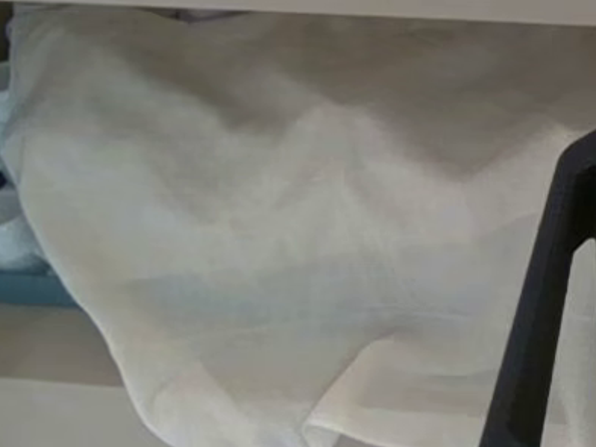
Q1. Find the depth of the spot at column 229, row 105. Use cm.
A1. 86.4

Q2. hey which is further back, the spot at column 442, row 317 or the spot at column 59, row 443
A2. spot at column 59, row 443

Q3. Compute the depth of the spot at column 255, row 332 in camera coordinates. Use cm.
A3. 89.6

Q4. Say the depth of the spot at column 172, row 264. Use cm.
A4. 89.1

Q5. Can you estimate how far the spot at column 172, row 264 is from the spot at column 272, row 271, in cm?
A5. 8.6

